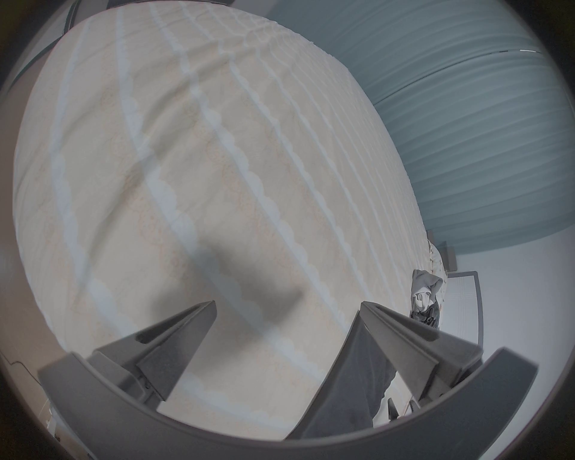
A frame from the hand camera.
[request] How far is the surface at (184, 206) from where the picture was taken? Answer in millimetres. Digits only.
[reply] 104
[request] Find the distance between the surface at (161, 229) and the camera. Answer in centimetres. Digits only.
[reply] 9.2
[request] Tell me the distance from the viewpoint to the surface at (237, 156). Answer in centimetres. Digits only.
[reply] 14.0
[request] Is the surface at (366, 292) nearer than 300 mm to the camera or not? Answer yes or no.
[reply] Yes.
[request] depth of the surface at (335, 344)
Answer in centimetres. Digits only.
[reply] 17.5
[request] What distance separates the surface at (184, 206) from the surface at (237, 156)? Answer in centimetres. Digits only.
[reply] 7.1
